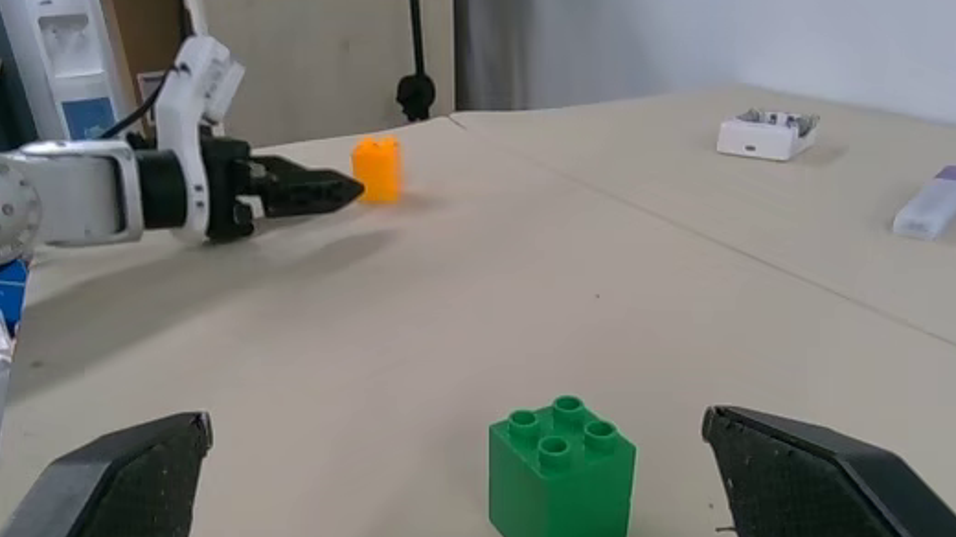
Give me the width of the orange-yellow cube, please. 3.4 centimeters.
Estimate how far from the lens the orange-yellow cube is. 53.4 centimeters.
